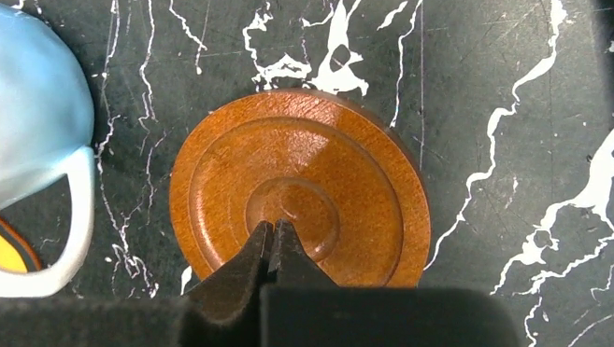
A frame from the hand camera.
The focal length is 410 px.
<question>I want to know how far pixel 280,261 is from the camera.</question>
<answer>10.1cm.</answer>
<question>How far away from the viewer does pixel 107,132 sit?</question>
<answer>18.8cm.</answer>
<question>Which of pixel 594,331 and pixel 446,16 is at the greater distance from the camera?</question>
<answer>Pixel 594,331.</answer>
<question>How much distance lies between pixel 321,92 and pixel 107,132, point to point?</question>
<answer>10.7cm.</answer>
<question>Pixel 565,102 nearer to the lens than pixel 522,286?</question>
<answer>Yes.</answer>
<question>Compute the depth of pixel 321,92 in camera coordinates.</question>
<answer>15.0cm.</answer>
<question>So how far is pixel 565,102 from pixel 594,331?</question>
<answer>9.2cm.</answer>
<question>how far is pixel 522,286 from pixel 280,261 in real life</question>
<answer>11.0cm.</answer>
